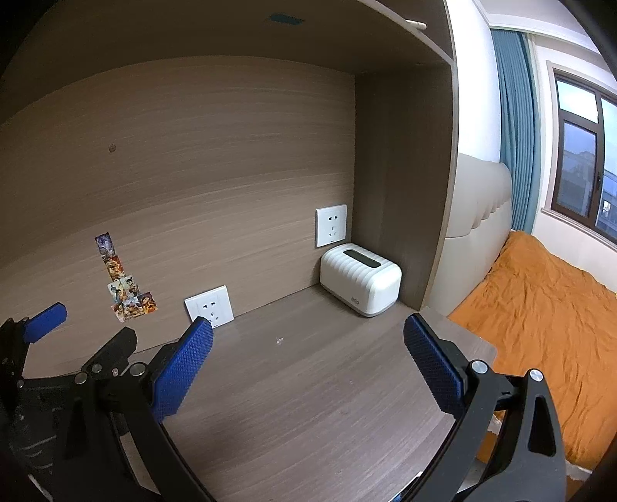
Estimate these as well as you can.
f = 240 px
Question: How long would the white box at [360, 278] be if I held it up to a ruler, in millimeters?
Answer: 188

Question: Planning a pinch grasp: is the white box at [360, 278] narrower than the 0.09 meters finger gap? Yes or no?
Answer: no

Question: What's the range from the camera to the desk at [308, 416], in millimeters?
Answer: 275

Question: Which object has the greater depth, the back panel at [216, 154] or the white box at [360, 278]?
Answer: white box

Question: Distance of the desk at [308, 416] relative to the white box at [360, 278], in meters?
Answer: 0.266

